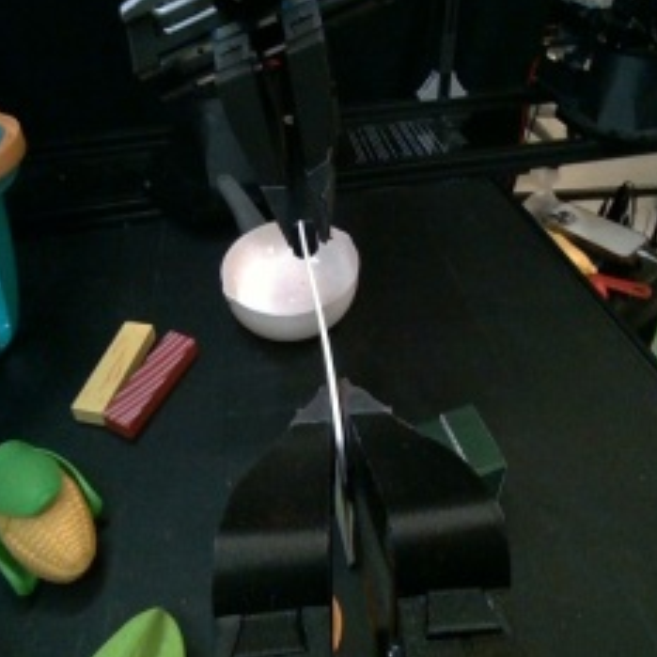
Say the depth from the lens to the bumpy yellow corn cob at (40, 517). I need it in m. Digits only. 0.231
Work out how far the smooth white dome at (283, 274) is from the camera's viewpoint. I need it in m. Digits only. 0.419
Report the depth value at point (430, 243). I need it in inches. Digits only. 18.2
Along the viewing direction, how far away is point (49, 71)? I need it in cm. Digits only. 64.3
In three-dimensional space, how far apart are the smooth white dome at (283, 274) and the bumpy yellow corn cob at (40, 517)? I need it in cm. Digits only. 24.5
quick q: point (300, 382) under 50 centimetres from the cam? Yes.
